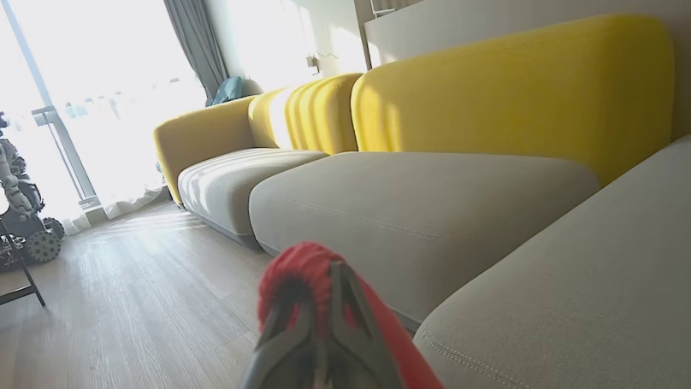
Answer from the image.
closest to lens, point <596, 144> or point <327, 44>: point <596, 144>
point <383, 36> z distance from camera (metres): 2.12
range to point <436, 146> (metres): 1.56
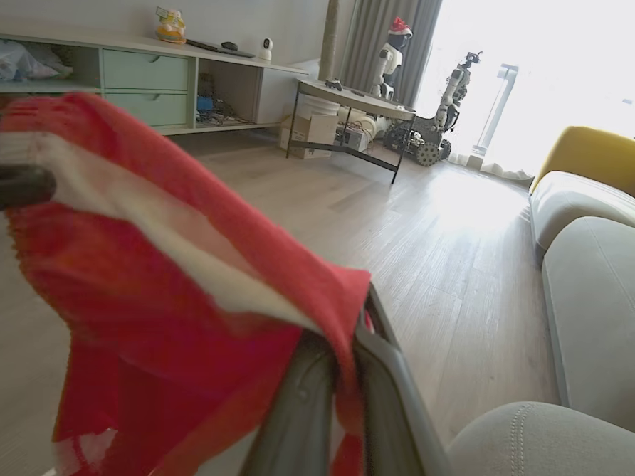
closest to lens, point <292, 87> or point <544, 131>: point <292, 87>
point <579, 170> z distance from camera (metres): 2.34
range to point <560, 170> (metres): 2.42
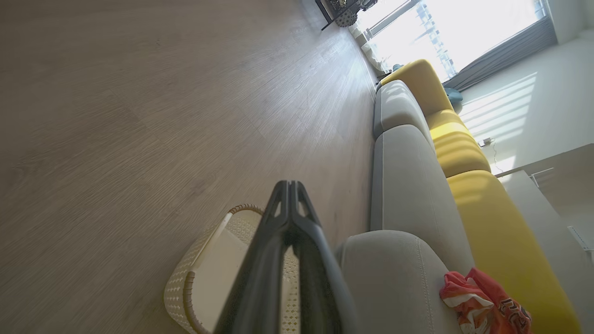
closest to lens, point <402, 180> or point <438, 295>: point <438, 295>
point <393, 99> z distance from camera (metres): 2.17
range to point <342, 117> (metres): 1.58
